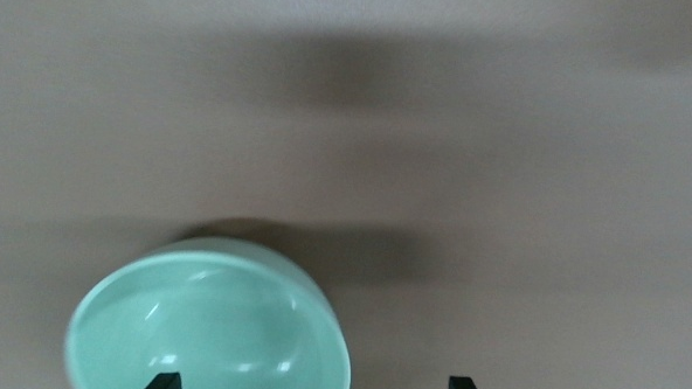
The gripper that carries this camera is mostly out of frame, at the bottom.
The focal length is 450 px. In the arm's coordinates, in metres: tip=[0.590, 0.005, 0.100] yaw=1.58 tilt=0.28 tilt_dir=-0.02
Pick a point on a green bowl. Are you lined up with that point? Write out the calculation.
Green bowl: at (222, 312)
Going straight down, the gripper lands at: (325, 308)
Gap right in the picture ≈ -0.064 m
Gap up in the picture ≈ -0.033 m
Picture right, in the arm's axes = (cos(yaw), sin(yaw)) = (cos(1.58), sin(1.58)) = (-0.009, 1.000)
Picture up, in the arm's axes = (-sin(yaw), cos(yaw)) = (-1.000, -0.009)
Move = gap right × picture right + gap up × picture up = -0.064 × (-0.009, 1.000) + (-0.033) × (-1.000, -0.009) = (0.034, -0.064) m
Target = tip + move = (0.590, 0.005) + (0.034, -0.064) = (0.624, -0.059) m
Length of the move = √(0.034² + (-0.064)²) = 0.072 m
Lined up (within 0.02 m)? 0.072 ≥ 0.02, so no
